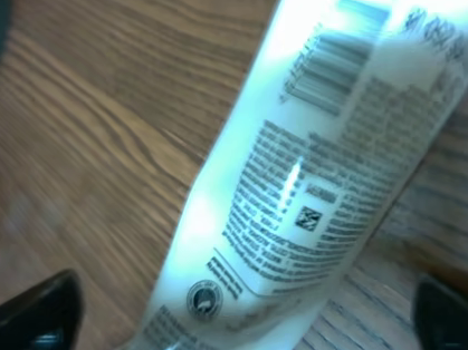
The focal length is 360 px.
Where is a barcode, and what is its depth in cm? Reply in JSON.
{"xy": [330, 66], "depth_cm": 6.8}
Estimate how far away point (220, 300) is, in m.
0.078
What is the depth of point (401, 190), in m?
0.108
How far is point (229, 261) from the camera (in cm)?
7.7
